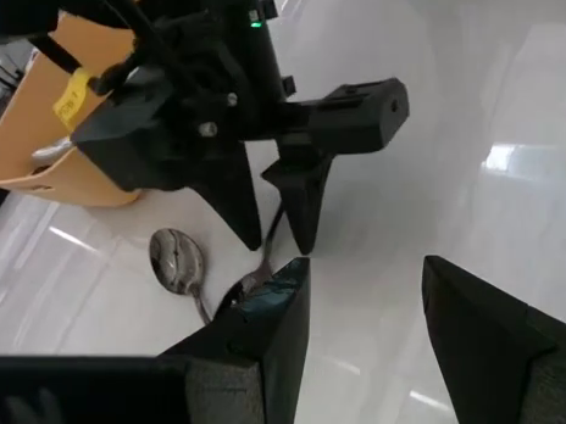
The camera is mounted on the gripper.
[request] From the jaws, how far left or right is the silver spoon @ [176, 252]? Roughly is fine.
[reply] Close to 12cm left.
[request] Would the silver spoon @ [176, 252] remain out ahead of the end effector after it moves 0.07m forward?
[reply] yes
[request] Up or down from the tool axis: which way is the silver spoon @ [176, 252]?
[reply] Go down.
